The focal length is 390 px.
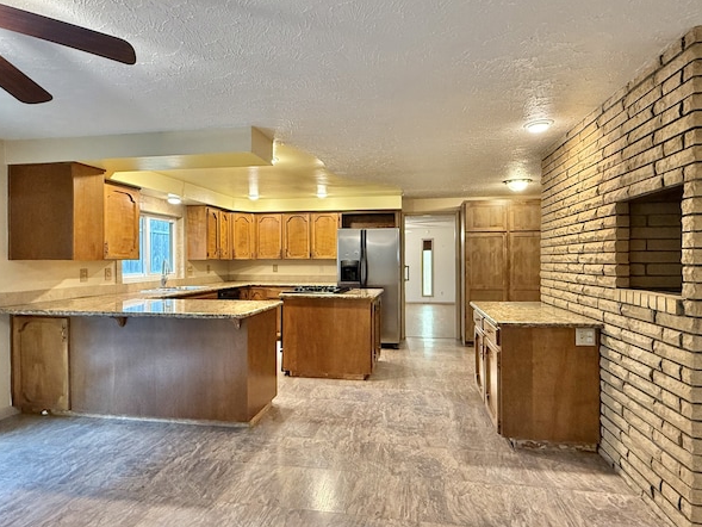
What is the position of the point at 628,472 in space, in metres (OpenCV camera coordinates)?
(1.57, 1.18, 2.18)

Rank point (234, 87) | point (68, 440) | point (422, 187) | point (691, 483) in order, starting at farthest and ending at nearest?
point (422, 187), point (68, 440), point (234, 87), point (691, 483)

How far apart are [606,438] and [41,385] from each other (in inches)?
169

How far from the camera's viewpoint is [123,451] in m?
2.65

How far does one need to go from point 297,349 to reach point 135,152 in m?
2.46

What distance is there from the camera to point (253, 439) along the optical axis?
9.18 ft

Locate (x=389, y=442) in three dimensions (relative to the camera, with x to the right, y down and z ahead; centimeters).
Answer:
(27, 125, 272)

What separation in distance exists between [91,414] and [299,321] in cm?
198

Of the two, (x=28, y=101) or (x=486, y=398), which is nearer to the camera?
(x=28, y=101)

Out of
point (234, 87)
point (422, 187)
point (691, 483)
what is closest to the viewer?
point (691, 483)

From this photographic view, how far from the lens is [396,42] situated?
1.71 metres

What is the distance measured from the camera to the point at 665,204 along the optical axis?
2.33 m

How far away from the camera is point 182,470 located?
2.39 meters

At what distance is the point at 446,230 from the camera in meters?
10.1

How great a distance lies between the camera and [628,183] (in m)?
2.16

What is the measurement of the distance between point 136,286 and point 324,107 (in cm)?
346

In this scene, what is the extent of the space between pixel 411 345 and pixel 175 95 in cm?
467

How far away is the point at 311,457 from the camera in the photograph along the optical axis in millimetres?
2525

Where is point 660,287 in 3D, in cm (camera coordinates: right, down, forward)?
(184, 14, 229)

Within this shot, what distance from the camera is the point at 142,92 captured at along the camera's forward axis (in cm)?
225

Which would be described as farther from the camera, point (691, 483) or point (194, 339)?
point (194, 339)

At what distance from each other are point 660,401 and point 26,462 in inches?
144

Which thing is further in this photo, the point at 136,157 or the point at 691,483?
the point at 136,157
